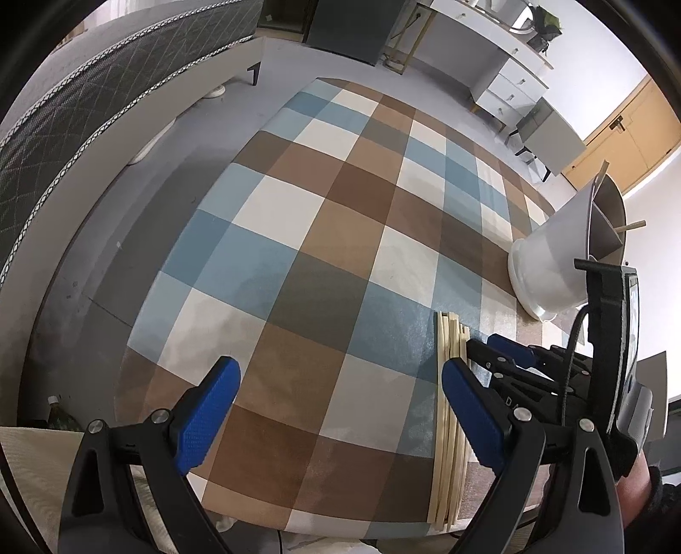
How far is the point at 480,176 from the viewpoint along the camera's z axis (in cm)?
34.3

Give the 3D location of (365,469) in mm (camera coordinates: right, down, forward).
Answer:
(19, 132, 162)

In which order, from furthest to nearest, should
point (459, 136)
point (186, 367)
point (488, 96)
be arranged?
1. point (488, 96)
2. point (459, 136)
3. point (186, 367)

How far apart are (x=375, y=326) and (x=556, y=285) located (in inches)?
8.05

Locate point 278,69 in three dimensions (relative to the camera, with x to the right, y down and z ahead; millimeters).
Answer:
(-296, -1076, 912)

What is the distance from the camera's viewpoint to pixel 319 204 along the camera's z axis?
0.759 feet

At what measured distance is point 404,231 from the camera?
249 millimetres

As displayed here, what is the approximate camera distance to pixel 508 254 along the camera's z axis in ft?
0.909

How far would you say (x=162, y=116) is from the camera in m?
0.448

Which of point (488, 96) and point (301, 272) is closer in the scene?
point (301, 272)

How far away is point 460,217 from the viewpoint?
0.933ft

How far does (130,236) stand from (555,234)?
79.9cm

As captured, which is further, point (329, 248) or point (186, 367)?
point (329, 248)

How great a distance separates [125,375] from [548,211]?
0.690 metres

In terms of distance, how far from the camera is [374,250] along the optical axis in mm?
230

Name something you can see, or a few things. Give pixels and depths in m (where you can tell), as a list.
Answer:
- white dresser [511, 85]
- bed [107, 107]
- desk [298, 239]: 0.213 m
- white utensil holder [549, 264]: 0.211 m

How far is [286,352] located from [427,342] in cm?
11.7

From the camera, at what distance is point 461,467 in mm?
174
